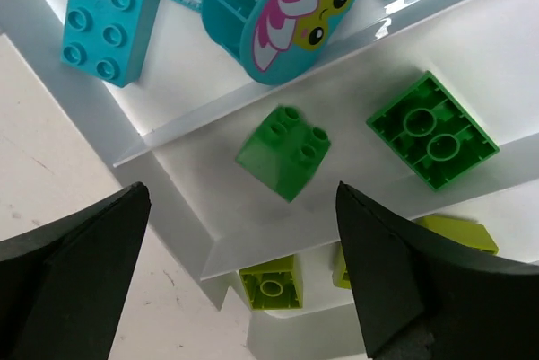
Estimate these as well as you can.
How far forward, along the gripper's axis, is the small green lego from the tips of the jaws? [metres]
Answer:
0.012 m
Which way must you shift to be aligned with the small green lego: left or right?
A: left B: right
Answer:
B: right
